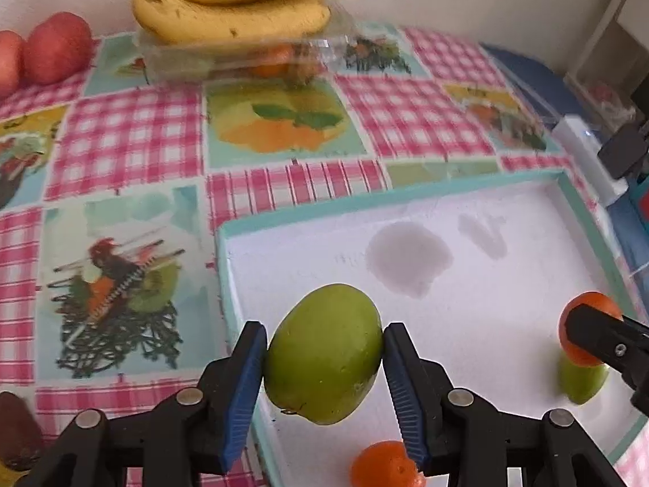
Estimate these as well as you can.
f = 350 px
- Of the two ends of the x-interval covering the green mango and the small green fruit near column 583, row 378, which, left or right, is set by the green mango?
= left
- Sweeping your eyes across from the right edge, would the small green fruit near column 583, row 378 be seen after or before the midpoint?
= before
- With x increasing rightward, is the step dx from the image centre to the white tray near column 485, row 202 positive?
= yes
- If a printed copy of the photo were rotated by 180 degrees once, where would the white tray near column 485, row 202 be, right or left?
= left
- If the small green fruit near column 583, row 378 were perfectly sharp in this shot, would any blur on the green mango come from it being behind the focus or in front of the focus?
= in front of the focus
